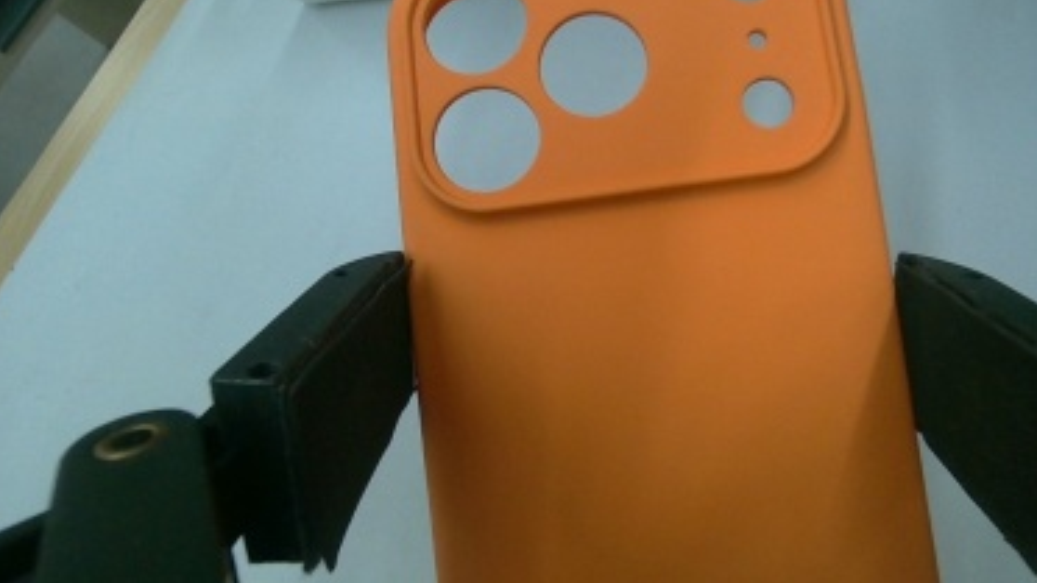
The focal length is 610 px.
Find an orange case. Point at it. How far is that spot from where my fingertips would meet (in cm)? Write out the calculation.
Where the fingertips would meet: at (634, 291), depth ~ 11.4 cm
Orange case: at (667, 403), depth ~ 8.4 cm
Forward = object depth - fingertip depth = 8.4 - 11.4 = -3.0 cm
Right of the fingertips ~ 0.2 cm
Down from the fingertips ~ 1.4 cm
Total distance = sqrt(forward**2 + right**2 + down**2) = sqrt((-3.0)**2 + 0.2**2 + 1.4**2) = 3.3 cm
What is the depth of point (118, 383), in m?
0.268
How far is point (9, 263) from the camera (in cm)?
36.9
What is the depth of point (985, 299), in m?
0.072
